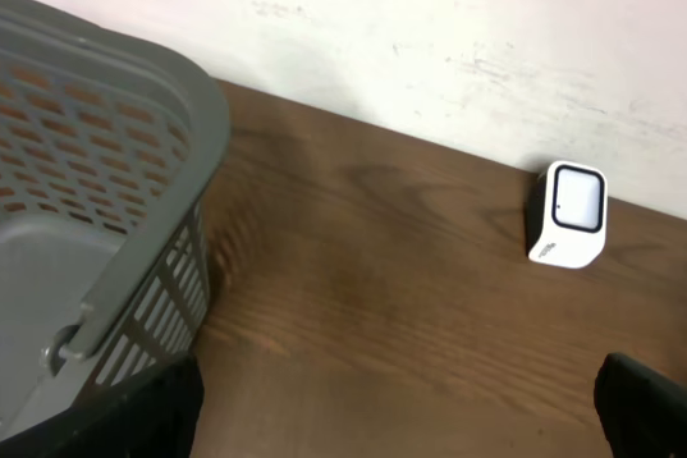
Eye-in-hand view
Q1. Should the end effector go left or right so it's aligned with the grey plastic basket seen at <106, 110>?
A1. Left, that's it.

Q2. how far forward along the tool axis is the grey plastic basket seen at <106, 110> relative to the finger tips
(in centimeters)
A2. About 24.0 centimeters along the axis.

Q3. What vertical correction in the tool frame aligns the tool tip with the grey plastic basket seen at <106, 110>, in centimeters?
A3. I'd say 1.6 centimeters up.

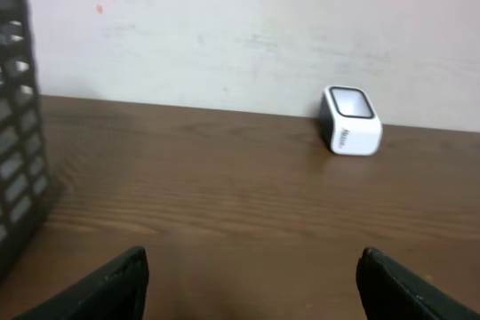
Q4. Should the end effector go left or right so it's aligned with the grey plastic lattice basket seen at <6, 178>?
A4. Left, that's it.

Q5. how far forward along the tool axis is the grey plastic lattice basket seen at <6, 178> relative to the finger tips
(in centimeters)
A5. About 12.6 centimeters along the axis.

